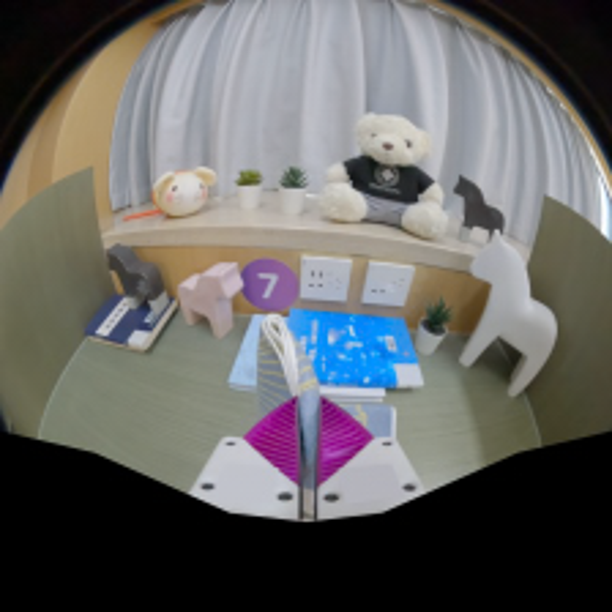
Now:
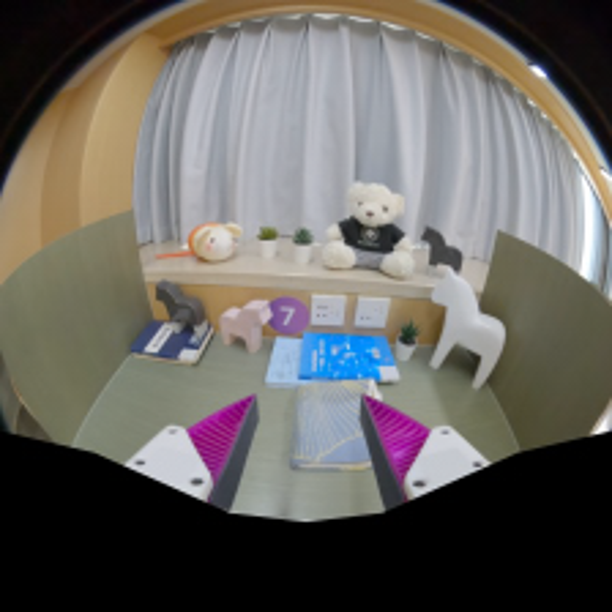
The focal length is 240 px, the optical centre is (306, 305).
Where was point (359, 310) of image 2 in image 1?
[369, 280]
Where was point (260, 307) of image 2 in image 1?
[223, 272]
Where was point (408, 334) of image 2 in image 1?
[437, 319]
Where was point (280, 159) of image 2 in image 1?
[274, 104]
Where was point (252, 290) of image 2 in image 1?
[222, 251]
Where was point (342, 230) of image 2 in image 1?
[349, 172]
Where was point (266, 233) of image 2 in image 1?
[246, 177]
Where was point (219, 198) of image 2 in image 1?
[202, 148]
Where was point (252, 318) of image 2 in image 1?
[214, 288]
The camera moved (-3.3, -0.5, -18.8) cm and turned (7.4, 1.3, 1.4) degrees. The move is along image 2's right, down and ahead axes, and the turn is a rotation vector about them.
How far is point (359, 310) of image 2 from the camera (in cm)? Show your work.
Match in image 1: (369, 280)
Lens distortion: small
Corrected for the turn = (369, 280) rotated by (-7.4, -1.3, -1.4) degrees = (363, 310)
Parallax in x = 363 - 359 = 4 px, too small to triangulate
Depth ≈ 62.1 cm
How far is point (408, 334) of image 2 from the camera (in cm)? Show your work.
Match in image 1: (437, 319)
Lens distortion: too large to triangulate
Depth ≈ 59.3 cm
